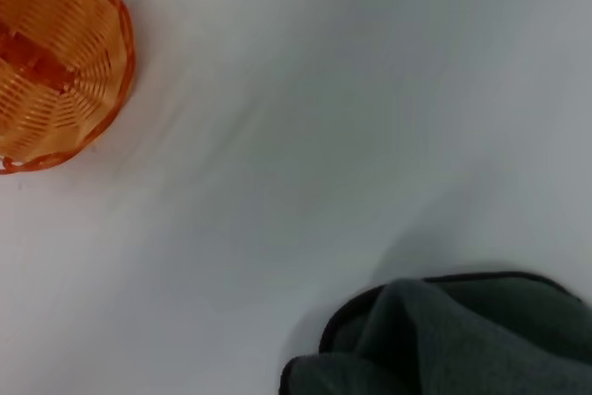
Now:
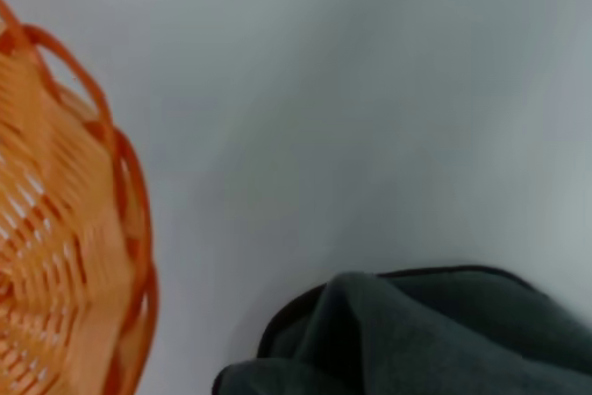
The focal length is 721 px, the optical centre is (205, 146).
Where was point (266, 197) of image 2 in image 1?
[327, 208]
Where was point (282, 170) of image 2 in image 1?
[341, 184]
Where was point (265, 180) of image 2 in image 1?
[326, 192]
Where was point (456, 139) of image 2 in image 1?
[500, 157]
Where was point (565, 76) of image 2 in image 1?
out of view
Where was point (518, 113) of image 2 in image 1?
[557, 134]
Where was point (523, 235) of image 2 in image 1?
[561, 244]
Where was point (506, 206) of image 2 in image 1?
[545, 218]
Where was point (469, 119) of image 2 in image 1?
[512, 139]
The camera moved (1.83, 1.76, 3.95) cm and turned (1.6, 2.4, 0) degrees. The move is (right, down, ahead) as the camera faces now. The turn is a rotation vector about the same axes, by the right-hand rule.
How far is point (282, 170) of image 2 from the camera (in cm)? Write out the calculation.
Match in image 1: (341, 184)
Lens distortion: small
With the camera's turn undone = (341, 184) rotated by (-1.6, -2.4, 0) degrees = (310, 204)
Shift in y = 204 - 170 = 34 px
Pixels from centre = 204 - 146 = 58 px
Depth = (focal length * move down - pixels from centre * move ahead) / shift = (721 * 1.76 - 58 * 3.95) / 34 = (1268.96 - 229.1) / 34 = 1039.86 / 34 = 30.6 cm
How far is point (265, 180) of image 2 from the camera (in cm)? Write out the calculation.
Match in image 1: (326, 192)
Lens distortion: small
With the camera's turn undone = (326, 192) rotated by (-1.6, -2.4, 0) degrees = (295, 212)
Shift in y = 212 - 180 = 32 px
Pixels from centre = 212 - 146 = 66 px
Depth = (focal length * move down - pixels from centre * move ahead) / shift = (721 * 1.76 - 66 * 3.95) / 32 = (1268.96 - 260.7) / 32 = 1008.26 / 32 = 31.5 cm
